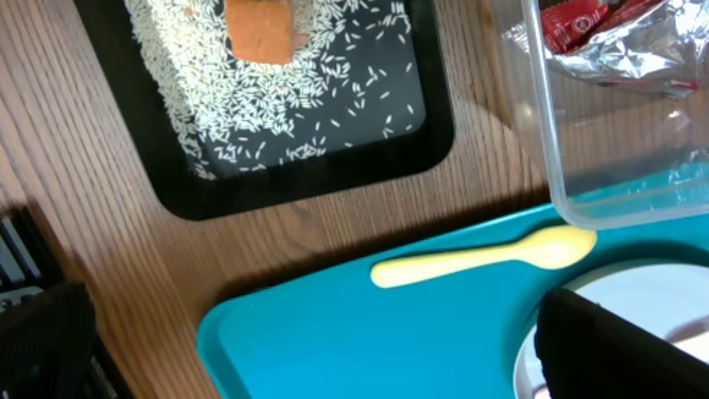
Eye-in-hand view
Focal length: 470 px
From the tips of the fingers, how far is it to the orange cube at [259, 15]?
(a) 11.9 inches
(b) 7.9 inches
b
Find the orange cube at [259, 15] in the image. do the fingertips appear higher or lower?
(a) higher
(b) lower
b
